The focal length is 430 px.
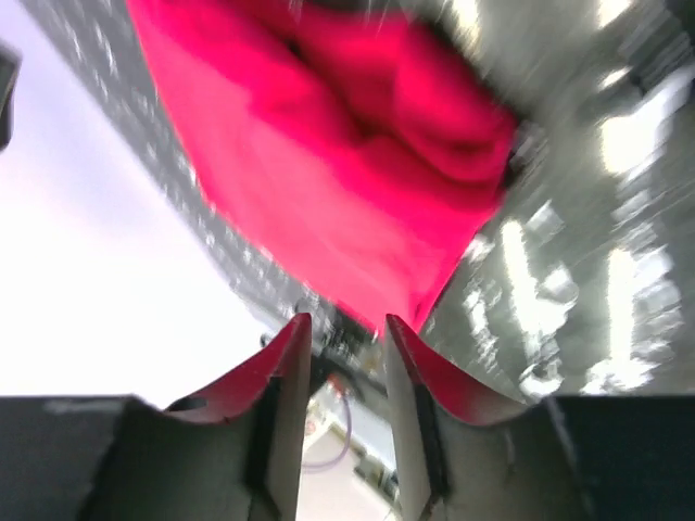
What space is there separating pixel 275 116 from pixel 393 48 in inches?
2.35

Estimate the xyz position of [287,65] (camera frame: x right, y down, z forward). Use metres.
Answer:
(-0.028, -0.086, 0.182)

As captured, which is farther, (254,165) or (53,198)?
(53,198)

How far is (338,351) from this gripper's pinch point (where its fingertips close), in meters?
0.45

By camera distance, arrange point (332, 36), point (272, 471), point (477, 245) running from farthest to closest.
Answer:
point (477, 245) → point (332, 36) → point (272, 471)

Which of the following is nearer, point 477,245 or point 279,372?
point 279,372

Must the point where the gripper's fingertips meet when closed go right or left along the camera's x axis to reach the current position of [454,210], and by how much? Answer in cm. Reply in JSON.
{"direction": "right", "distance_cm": 4.2}

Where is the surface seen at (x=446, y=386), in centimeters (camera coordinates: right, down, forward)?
(1.8, 2.3, 8.2)

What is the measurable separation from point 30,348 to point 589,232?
84.4 centimetres

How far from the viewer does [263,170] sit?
0.25m

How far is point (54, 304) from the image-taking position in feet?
2.32

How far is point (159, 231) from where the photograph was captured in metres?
0.78

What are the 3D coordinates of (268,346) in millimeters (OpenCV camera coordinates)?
(-21, 21, 109)

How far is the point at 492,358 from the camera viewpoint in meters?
0.28

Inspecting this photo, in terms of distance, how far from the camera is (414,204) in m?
0.17

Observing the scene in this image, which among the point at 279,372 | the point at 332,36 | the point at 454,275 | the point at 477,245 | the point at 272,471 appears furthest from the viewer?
the point at 454,275

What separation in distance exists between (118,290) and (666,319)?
2.663 feet

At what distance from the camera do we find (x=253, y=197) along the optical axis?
291 millimetres

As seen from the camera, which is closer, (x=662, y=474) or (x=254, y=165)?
(x=662, y=474)

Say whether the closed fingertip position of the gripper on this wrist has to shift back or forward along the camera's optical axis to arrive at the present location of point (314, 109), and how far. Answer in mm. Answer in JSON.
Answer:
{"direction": "forward", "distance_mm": 32}

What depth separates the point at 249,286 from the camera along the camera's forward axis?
736 millimetres

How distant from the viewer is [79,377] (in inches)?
30.10

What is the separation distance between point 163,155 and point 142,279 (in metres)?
0.32

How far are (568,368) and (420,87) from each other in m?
0.17

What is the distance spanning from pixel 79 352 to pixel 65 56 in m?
0.48

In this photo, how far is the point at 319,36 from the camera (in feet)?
0.60

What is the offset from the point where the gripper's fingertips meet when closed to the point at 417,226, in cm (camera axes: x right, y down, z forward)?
(3.0, -3.6, 3.7)
